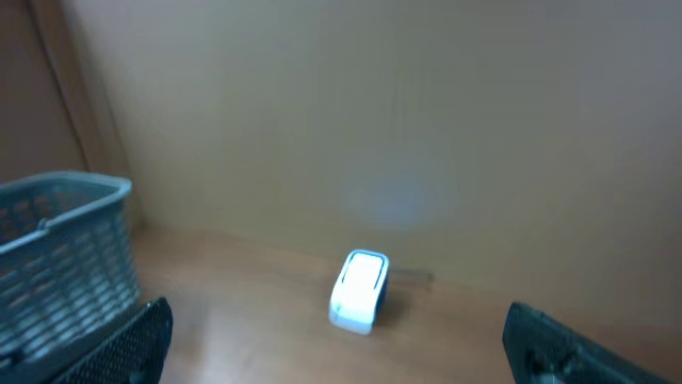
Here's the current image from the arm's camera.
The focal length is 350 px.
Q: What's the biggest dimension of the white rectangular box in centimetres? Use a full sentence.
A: The longest side of the white rectangular box is approximately 16.4 centimeters.
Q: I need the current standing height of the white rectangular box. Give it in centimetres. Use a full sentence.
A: In this pose, the height of the white rectangular box is 9.0 centimeters.
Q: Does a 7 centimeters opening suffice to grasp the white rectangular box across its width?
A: nope
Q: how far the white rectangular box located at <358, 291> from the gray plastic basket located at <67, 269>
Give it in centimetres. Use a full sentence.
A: The vector from the white rectangular box located at <358, 291> to the gray plastic basket located at <67, 269> has a length of 49.9 centimeters.
